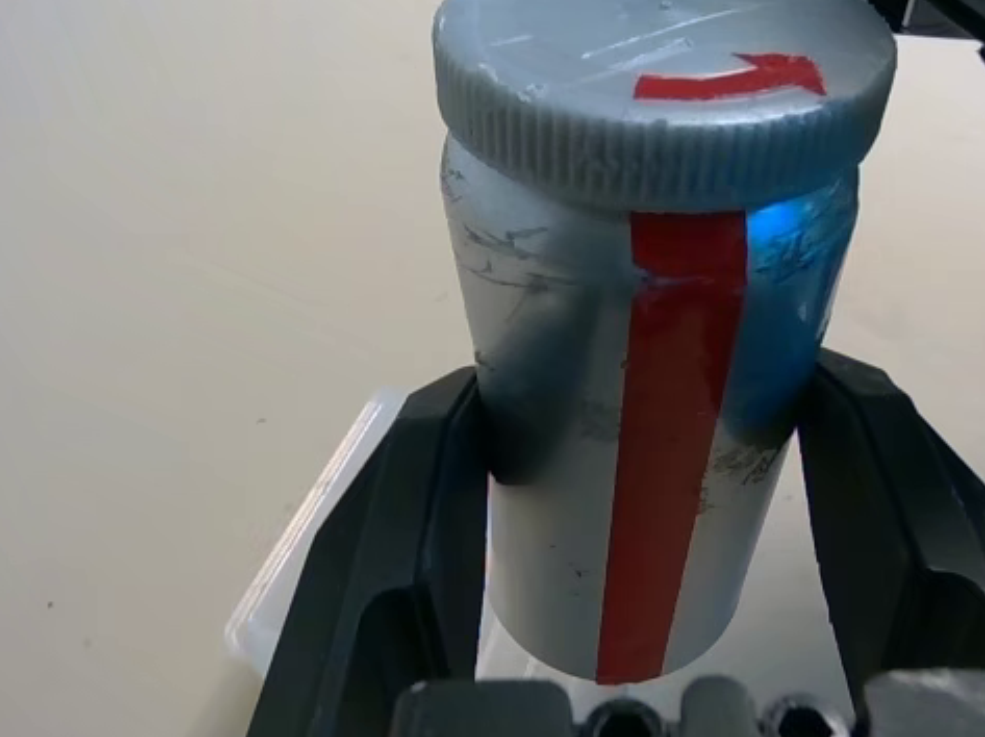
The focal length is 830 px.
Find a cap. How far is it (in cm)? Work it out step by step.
Pixel: (625, 75)
Edges: (438, 77), (892, 77)
Apparent span = 892 - 438 = 454 px
True span ≈ 4.6 cm
Depth = focal length * true span / apparent span = 830 * 4.6 / 454 = 8.4 cm
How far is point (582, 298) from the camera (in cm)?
8.8
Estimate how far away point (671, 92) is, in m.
0.078
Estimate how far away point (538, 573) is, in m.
0.125
